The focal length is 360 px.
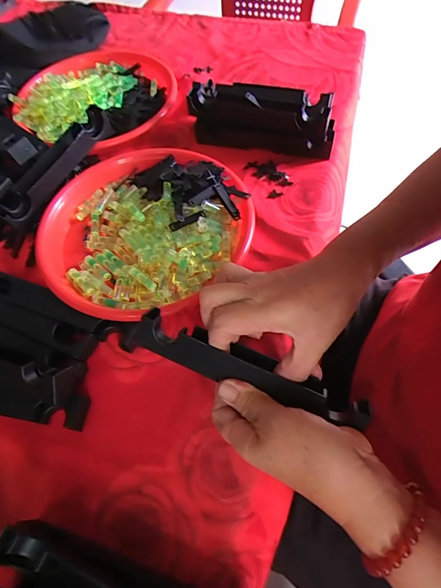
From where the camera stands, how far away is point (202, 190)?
438 millimetres

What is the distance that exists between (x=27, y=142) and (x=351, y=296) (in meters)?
0.436

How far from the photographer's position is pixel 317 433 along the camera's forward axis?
0.783 feet

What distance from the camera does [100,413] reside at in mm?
352

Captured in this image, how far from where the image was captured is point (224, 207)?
451 millimetres

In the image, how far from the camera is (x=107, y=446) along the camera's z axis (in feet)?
1.100

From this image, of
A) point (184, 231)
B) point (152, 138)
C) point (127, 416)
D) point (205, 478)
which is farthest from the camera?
point (152, 138)

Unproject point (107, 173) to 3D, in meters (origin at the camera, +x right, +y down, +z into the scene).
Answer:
(-0.154, -0.163, 0.489)

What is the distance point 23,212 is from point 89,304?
175 mm

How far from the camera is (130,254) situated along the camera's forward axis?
434mm

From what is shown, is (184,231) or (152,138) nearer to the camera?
(184,231)

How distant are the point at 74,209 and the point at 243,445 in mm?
378

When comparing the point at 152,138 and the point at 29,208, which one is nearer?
the point at 29,208

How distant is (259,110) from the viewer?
483 millimetres

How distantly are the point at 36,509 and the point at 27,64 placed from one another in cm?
70.4

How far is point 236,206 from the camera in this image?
1.454 feet

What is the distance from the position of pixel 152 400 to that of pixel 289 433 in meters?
0.161

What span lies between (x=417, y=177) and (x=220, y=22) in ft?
2.034

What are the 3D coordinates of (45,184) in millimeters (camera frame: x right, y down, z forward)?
(-225, -141, 464)

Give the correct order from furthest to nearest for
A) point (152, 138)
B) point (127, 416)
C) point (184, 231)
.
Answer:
1. point (152, 138)
2. point (184, 231)
3. point (127, 416)

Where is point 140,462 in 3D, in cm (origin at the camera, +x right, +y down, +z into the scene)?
(-7.2, 15.2, 32.6)

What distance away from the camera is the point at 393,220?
31.0 cm

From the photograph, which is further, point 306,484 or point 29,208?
point 29,208
